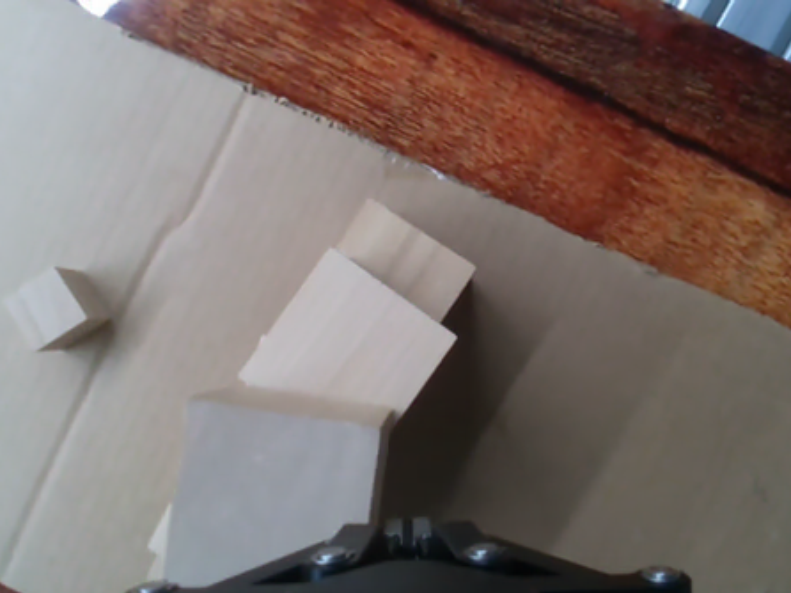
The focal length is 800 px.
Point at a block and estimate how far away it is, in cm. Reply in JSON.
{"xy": [414, 265], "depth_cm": 35.8}
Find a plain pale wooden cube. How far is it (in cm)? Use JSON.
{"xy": [55, 308], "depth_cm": 38.8}
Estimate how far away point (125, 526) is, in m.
0.42
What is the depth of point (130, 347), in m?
0.42
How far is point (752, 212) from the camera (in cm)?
42.5
